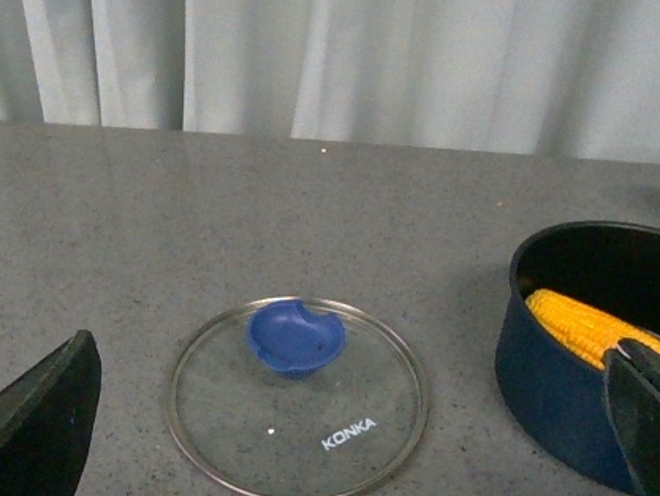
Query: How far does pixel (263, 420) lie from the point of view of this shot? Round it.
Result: 39 cm.
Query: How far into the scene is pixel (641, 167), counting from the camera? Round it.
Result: 73 cm.
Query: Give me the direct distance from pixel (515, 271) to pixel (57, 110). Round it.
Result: 56 cm.
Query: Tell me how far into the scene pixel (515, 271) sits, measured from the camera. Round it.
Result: 40 cm.
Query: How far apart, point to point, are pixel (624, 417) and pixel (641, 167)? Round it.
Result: 71 cm.
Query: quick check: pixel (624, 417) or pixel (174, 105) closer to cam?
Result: Pixel (624, 417).
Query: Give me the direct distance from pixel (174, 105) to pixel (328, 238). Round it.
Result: 30 cm.
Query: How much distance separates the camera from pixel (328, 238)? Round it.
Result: 57 cm.
